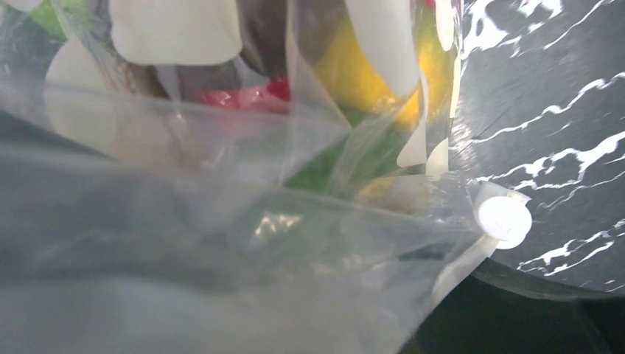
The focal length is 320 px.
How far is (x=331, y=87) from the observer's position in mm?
191

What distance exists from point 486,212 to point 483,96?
7.5cm

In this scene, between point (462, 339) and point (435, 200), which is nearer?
point (462, 339)

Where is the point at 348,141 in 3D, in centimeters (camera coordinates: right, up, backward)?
(2.1, 2.3, -19.1)

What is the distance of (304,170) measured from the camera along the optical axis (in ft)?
0.611

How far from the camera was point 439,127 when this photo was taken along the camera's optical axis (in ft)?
0.667

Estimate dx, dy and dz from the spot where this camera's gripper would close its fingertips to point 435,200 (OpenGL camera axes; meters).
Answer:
(0.082, 0.005, -0.060)

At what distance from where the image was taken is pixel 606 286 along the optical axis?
0.217 metres

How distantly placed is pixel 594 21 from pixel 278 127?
0.598ft

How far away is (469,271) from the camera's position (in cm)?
8.3

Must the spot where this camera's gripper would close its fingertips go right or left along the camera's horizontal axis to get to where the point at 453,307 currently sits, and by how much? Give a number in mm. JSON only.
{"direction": "right", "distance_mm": 40}

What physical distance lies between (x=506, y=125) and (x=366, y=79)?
9.2 centimetres

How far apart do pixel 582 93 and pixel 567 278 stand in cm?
12.7

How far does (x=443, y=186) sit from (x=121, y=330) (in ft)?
0.639

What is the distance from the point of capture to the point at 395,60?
191mm

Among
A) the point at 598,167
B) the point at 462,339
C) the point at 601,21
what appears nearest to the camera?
the point at 462,339

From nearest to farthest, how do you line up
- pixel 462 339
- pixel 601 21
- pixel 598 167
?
pixel 462 339, pixel 601 21, pixel 598 167

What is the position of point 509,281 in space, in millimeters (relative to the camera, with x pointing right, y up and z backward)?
(46, -23, -74)

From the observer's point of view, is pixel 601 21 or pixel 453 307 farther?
pixel 601 21

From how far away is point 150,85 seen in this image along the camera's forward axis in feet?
0.658

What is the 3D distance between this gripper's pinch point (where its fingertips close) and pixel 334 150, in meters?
0.057

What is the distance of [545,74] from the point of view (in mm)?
183

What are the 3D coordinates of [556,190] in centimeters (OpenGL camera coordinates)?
(15.7, -0.7, -20.3)

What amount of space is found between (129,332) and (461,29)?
0.209 m

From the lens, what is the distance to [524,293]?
6.0 centimetres

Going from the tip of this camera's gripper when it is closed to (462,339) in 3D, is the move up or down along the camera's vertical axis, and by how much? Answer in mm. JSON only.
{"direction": "down", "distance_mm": 22}
